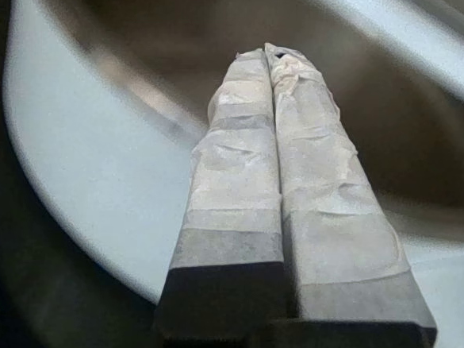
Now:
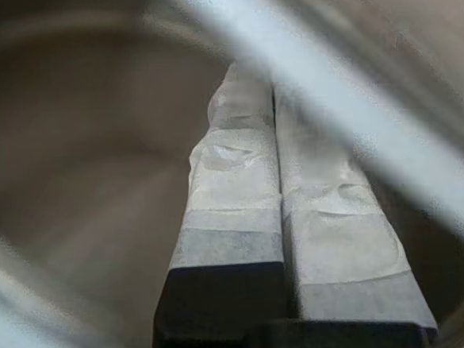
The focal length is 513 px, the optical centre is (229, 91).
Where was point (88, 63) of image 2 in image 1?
out of view
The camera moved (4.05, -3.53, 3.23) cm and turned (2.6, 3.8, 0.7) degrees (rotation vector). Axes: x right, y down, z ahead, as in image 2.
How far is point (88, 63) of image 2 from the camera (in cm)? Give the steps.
Same point in image 1: out of view, so can't triangulate
Depth by eye ≈ 36.7 cm
